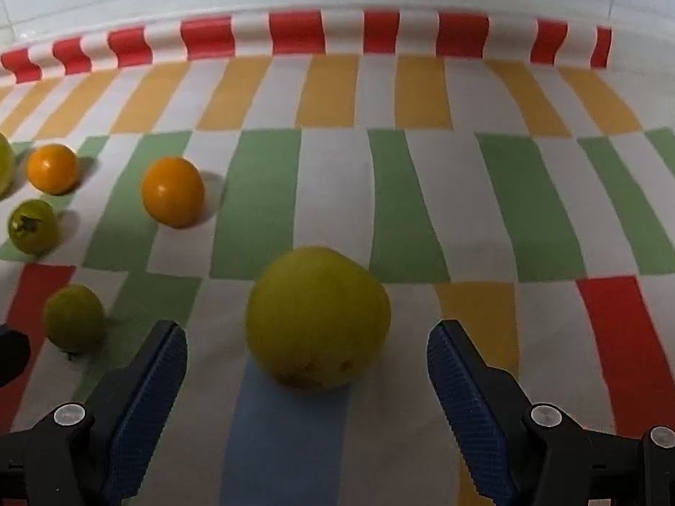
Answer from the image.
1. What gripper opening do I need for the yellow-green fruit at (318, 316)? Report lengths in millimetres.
About 46 millimetres
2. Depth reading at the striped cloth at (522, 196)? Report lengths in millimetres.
About 219 millimetres
